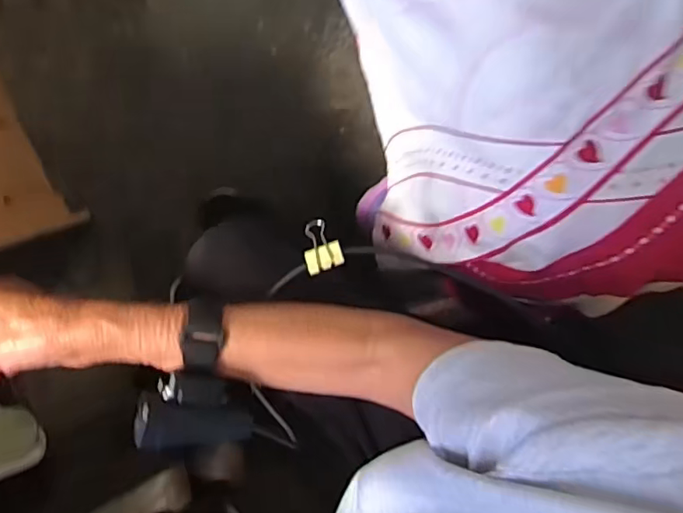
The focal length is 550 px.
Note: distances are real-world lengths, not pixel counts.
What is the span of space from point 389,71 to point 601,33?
19.6 cm

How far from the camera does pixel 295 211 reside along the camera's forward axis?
864mm

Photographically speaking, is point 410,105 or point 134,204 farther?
point 134,204

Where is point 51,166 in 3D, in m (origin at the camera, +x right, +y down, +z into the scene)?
(-0.425, -0.132, 0.771)

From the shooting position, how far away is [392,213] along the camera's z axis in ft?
1.788

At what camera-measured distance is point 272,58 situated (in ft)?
2.645

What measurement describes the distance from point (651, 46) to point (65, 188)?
0.736 meters

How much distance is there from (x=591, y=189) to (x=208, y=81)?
604 mm

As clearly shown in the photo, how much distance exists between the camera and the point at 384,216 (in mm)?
556

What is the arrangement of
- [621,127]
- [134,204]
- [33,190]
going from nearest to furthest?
[621,127], [33,190], [134,204]

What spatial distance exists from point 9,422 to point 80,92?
0.453 m

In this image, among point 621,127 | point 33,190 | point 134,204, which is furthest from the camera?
point 134,204

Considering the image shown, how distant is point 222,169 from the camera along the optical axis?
83.5 cm

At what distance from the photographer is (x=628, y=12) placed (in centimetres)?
35.2

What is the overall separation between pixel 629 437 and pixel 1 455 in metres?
0.691

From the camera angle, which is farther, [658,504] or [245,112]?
[245,112]

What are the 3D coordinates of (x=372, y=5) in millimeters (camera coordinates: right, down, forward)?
(28, -226, 480)

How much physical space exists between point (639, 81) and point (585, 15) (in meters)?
0.055

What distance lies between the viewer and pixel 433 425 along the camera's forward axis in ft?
0.968

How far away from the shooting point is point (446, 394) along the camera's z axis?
29.2 centimetres

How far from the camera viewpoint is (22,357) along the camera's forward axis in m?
0.332

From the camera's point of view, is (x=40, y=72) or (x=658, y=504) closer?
(x=658, y=504)

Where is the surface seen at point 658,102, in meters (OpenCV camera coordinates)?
(0.204, -0.101, 0.364)
